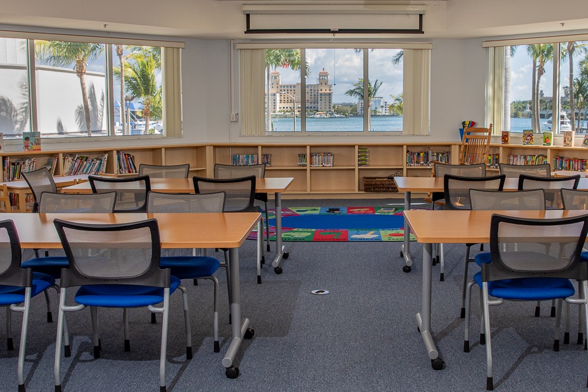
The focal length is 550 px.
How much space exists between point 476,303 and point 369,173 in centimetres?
630

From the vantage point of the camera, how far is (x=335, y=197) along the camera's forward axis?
409 inches

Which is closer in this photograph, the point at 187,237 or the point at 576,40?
the point at 187,237

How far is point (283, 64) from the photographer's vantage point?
34.9 feet

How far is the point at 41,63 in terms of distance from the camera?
365 inches

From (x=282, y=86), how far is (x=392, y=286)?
652cm

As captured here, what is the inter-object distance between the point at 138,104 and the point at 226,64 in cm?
175

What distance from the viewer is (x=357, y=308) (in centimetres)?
446

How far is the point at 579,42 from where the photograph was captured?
8.88m

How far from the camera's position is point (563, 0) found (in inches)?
313

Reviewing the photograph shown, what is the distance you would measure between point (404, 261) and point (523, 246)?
9.13 feet

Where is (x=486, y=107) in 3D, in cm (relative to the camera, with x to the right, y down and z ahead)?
(363, -166, 1006)

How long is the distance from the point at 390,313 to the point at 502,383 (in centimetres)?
127

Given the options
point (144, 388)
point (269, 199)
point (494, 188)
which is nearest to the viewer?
point (144, 388)

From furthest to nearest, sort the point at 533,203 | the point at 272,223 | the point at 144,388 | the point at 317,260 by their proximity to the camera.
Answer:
the point at 272,223 → the point at 317,260 → the point at 533,203 → the point at 144,388

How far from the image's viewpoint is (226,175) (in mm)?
5916

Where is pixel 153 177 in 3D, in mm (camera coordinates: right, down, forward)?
(-1602, -220, 6581)

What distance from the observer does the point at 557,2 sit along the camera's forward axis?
801 cm

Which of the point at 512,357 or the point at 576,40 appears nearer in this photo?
the point at 512,357

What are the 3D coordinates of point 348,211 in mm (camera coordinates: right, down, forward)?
(911, 246, 8981)

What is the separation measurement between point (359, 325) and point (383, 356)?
556 mm

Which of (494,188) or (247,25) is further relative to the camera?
(247,25)

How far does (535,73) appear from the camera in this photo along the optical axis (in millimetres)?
9626
